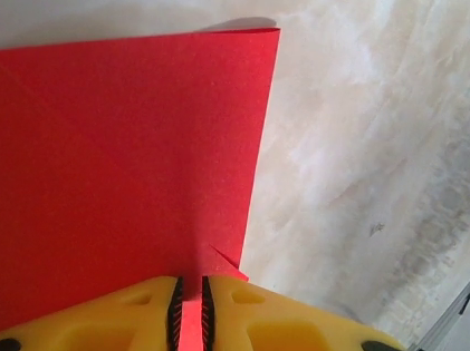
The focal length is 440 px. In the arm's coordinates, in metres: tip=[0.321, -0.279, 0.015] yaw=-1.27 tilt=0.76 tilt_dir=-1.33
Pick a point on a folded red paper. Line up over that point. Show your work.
Folded red paper: at (59, 175)
Spot straight below the gripper: (186, 292)
Error right in the picture ≈ -0.023 m
Error up in the picture ≈ 0.040 m
Picture right, in the arm's axes = (cos(yaw), sin(yaw)) = (cos(-1.27), sin(-1.27)) = (0.296, -0.955)
Picture up, in the arm's axes = (-sin(yaw), cos(yaw)) = (0.955, 0.296)
Move = error right * picture right + error up * picture up = -0.023 * (0.296, -0.955) + 0.040 * (0.955, 0.296) = (0.031, 0.034) m
Target = tip + move = (0.321, -0.279) + (0.031, 0.034) = (0.352, -0.245) m
Distance to move = sqrt(0.031^2 + 0.034^2) = 0.046 m
Lined up before the move (within 0.02 m)? 0.046 >= 0.02, so no
